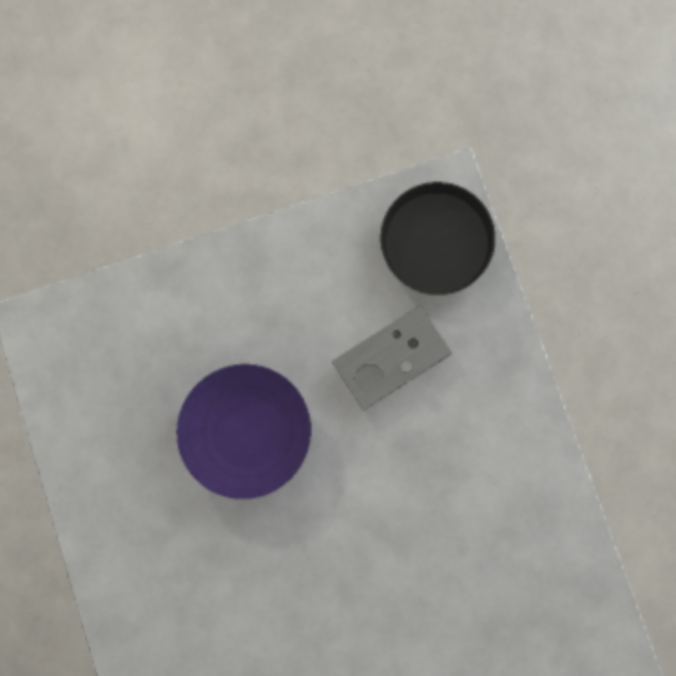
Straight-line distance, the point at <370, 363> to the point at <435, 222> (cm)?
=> 18.6
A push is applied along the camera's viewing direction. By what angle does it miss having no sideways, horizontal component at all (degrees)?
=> 8
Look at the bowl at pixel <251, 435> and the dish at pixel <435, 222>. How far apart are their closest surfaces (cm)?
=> 16.8
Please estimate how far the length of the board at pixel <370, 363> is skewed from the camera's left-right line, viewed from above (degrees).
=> 32
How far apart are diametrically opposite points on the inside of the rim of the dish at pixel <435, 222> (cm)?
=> 12.9
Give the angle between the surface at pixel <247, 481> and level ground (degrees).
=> 36
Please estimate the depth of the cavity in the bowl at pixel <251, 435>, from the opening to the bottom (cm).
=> 3.2
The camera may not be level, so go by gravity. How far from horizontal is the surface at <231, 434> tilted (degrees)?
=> 0
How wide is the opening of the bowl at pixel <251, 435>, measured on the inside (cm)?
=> 14.7
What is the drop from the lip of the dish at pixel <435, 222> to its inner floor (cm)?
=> 2.4
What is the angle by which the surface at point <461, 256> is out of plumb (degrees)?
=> 90
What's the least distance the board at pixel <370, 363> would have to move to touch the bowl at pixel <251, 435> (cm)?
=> 5.2
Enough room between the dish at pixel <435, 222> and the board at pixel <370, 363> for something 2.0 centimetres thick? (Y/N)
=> N.
